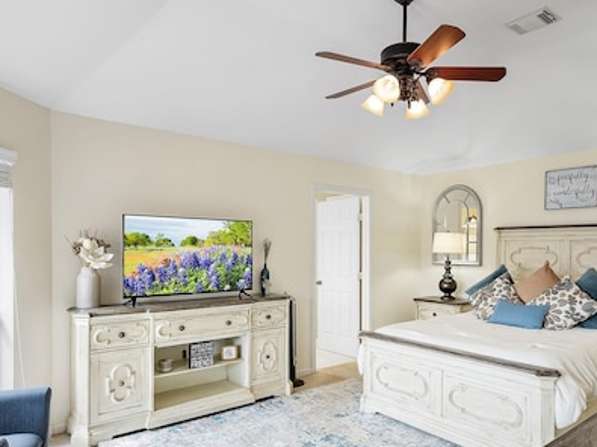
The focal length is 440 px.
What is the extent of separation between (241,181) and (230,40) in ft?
5.06

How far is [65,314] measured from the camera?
11.1 feet

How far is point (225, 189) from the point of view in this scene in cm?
421

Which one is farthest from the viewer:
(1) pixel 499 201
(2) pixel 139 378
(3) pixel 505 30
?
(1) pixel 499 201

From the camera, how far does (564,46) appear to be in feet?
9.76

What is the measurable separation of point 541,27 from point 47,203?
3.52m

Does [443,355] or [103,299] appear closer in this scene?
[443,355]

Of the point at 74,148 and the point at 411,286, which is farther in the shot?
the point at 411,286

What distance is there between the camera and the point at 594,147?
406 centimetres

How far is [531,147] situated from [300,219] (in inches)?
97.6

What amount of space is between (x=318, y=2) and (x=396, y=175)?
10.4 feet

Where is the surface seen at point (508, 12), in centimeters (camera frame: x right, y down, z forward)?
(124, -124, 259)

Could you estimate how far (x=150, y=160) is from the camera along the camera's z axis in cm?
381

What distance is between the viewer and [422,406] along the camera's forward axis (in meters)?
3.07

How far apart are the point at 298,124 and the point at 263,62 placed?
0.94 meters

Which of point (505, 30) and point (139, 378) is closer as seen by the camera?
point (505, 30)

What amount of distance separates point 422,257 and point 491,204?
1184 millimetres

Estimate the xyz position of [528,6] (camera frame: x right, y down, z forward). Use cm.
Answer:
(133, -124, 252)

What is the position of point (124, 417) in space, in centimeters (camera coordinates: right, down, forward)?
(-124, 140, 323)

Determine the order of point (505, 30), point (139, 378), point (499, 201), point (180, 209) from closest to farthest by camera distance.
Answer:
1. point (505, 30)
2. point (139, 378)
3. point (180, 209)
4. point (499, 201)

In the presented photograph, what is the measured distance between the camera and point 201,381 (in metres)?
3.99

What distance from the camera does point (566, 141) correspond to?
411 centimetres

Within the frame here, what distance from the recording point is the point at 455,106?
4043mm
